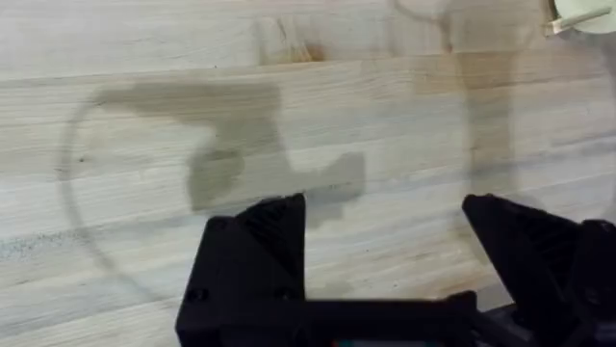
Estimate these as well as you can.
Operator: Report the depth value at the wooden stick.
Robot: Maybe 44.7cm.
